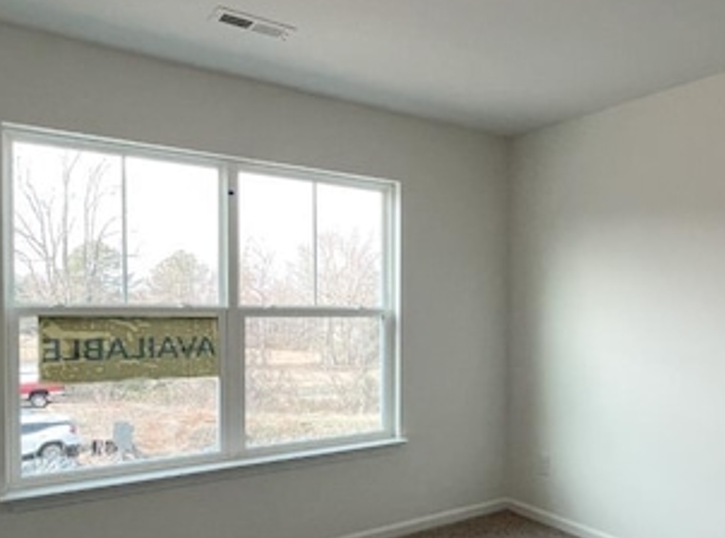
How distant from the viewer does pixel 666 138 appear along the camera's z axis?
10.6ft

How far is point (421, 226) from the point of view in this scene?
157 inches

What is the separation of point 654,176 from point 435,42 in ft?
4.47

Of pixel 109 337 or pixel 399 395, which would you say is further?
pixel 399 395

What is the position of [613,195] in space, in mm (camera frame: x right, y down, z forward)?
(1444, -417, 3531)

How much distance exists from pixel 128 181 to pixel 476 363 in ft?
7.18

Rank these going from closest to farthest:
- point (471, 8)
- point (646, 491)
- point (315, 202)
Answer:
1. point (471, 8)
2. point (646, 491)
3. point (315, 202)

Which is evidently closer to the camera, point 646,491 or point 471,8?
point 471,8

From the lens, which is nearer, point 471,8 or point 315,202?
point 471,8

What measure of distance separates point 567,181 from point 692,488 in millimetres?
1946

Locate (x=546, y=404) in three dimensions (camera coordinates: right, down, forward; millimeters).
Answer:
(1188, 872, 3924)

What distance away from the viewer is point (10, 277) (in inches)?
123

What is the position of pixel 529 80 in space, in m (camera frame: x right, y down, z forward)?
(0.87, -0.94, 3.27)

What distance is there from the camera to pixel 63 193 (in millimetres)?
3283

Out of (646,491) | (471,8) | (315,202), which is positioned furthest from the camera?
(315,202)

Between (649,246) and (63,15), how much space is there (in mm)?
2813

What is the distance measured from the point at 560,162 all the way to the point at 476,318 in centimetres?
112

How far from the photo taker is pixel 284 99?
367 centimetres

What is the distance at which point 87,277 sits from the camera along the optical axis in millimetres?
3261

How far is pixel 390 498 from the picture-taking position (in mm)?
3778

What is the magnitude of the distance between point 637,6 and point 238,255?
2.23m

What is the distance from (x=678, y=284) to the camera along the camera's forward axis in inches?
122

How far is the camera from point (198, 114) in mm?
3465
